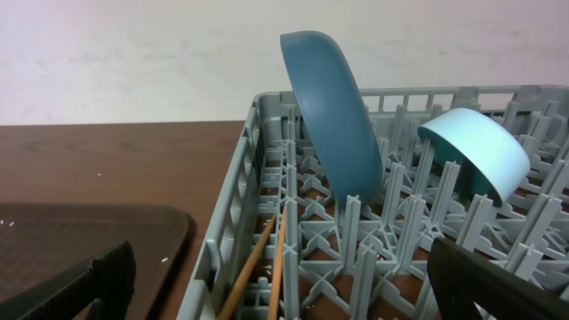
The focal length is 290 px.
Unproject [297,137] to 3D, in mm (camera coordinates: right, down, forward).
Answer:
(24, -33, 448)

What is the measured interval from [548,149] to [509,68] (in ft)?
0.562

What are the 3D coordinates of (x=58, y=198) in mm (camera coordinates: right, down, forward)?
(-316, 57, 404)

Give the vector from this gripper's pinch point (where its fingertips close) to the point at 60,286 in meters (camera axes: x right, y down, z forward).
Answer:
(-0.050, -0.006, -0.030)

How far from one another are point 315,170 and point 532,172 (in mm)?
294

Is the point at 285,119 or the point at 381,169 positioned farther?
the point at 285,119

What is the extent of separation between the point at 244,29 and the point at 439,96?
1.188 ft

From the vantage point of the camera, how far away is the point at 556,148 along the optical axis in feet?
1.428

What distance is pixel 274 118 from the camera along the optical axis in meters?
0.457

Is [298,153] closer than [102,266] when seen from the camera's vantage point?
No

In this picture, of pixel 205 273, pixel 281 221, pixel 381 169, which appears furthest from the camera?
pixel 281 221

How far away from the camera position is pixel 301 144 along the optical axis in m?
0.450

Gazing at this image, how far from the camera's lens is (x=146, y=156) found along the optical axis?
49.6 cm

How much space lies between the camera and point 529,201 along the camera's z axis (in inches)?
13.21

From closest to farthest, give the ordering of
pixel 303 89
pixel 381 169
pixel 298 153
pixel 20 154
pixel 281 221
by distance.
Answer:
pixel 303 89 → pixel 381 169 → pixel 281 221 → pixel 298 153 → pixel 20 154

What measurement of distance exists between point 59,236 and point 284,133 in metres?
0.327

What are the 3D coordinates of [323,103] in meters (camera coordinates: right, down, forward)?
(0.032, -0.043, 0.225)

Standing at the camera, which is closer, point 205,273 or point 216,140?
point 205,273

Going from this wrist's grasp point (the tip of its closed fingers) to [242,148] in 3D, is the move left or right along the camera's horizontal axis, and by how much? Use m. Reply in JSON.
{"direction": "left", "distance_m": 0.041}

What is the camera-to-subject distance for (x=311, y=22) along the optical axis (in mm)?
502

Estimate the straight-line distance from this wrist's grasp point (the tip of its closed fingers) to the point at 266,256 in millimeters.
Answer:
208

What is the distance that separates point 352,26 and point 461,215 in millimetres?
354

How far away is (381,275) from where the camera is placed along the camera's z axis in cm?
27.5

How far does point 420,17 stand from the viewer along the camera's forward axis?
0.486m

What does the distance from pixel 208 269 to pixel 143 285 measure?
0.133 meters

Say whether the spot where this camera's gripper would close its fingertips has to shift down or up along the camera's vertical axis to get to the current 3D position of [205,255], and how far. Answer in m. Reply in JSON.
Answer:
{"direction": "down", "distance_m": 0.029}

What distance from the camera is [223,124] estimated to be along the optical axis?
597 millimetres
